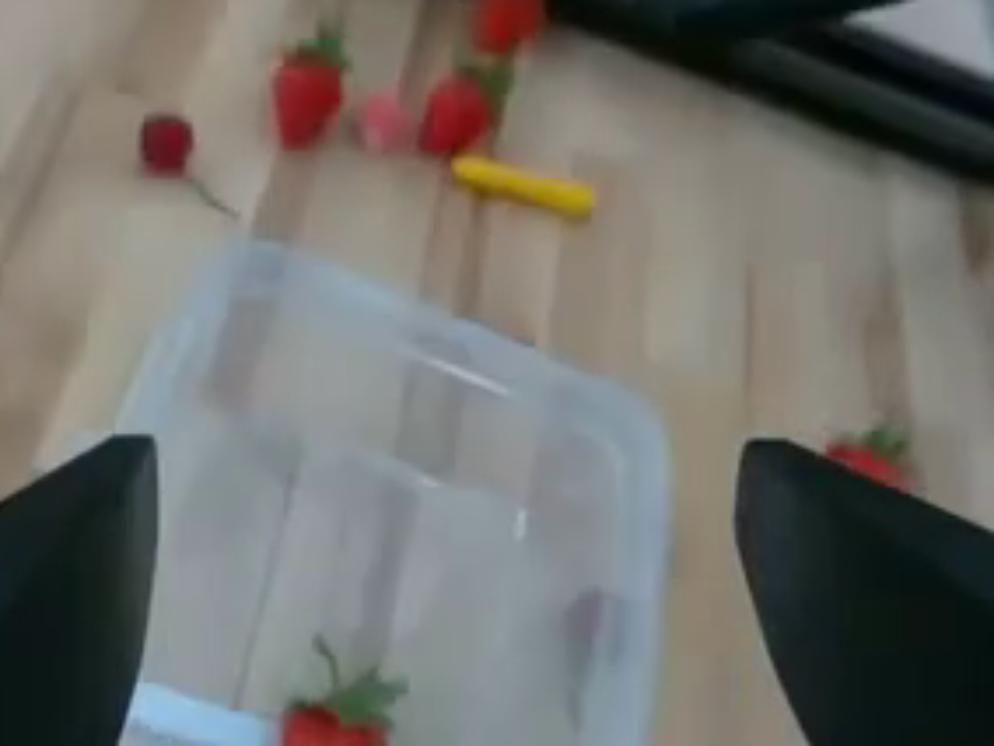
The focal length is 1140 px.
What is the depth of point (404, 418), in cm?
43.3
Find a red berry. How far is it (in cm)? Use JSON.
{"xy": [166, 134], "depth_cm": 45.9}
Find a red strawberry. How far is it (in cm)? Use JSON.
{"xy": [306, 85], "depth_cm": 48.3}
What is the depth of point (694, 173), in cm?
56.0
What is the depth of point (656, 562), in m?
0.354
